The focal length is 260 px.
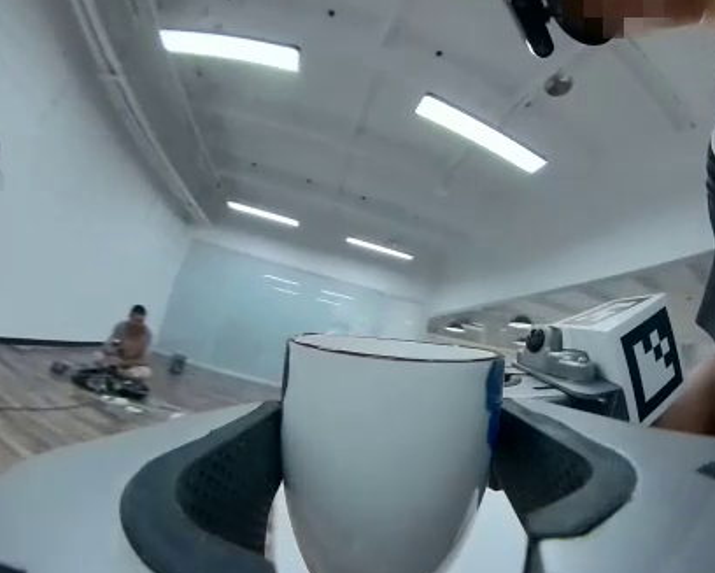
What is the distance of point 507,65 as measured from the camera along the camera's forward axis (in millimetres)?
1800

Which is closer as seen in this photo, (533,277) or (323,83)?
(323,83)

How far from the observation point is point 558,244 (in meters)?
2.82

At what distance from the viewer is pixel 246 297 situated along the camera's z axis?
523.6cm

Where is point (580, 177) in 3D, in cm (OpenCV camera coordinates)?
(282.6, -139.4, 252.1)

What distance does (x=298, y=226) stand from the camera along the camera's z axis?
5815 mm

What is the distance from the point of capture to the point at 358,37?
200.7 cm

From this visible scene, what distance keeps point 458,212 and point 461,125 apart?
293.3cm

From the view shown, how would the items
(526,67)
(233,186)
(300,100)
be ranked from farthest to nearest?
(233,186), (300,100), (526,67)

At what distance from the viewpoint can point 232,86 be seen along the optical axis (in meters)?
2.92

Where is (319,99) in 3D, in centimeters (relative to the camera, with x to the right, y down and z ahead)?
(-53.1, -233.7, 290.5)

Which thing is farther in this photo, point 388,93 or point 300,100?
point 300,100

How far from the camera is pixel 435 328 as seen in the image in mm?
6336

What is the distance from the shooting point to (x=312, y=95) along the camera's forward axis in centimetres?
287.4

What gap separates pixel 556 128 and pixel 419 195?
2466 mm

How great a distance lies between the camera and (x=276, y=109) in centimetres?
322.9

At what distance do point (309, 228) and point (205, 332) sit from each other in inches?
119.13

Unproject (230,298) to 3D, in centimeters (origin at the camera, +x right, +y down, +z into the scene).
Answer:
(-254.3, 25.6, 515.7)

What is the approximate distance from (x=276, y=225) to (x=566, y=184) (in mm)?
5457

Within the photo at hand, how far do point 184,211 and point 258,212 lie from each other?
180.3 cm

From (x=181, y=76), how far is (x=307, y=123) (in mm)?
1968

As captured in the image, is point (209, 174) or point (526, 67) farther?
point (209, 174)

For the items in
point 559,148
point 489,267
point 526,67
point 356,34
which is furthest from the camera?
point 489,267
